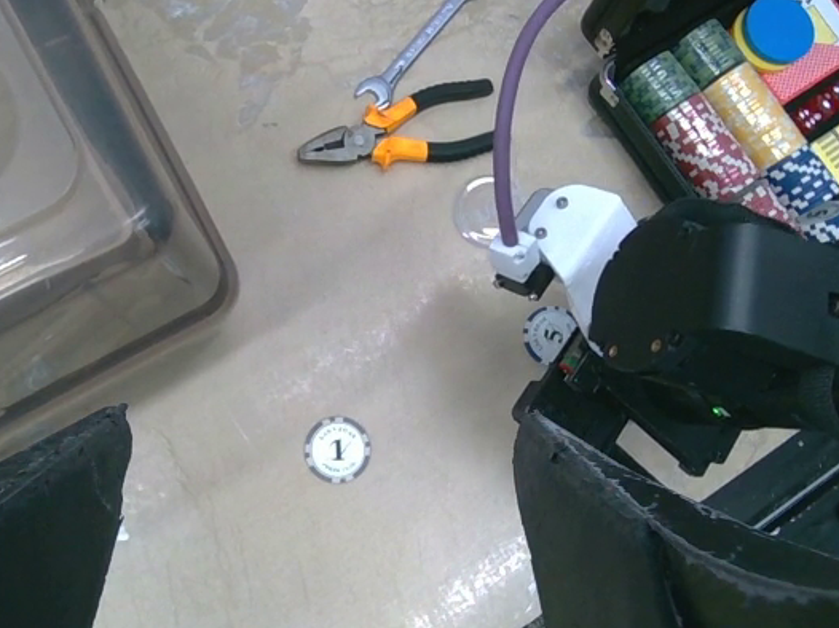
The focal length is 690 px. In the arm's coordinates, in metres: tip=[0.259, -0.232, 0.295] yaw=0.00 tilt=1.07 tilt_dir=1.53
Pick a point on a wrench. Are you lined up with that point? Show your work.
Wrench: pixel (380, 83)
Spot straight below the gripper: (309, 452)
Gap right in the picture ≈ 0.043 m
Gap up in the picture ≈ 0.246 m
Picture right, in the arm's axes = (cos(yaw), sin(yaw)) = (cos(0.00), sin(0.00)) = (1.000, 0.000)
Picture up, in the arm's axes = (-sin(yaw), cos(yaw)) = (0.000, 1.000)
Move = gap right × picture right + gap up × picture up = 0.043 × (1.000, 0.000) + 0.246 × (0.000, 1.000) = (0.043, 0.246) m
Target = tip + move = (0.259, -0.232) + (0.043, 0.246) = (0.302, 0.014) m
Length of the move = √(0.043² + 0.246²) = 0.250 m
Lined up (within 0.02 m)? 0.250 ≥ 0.02, so no
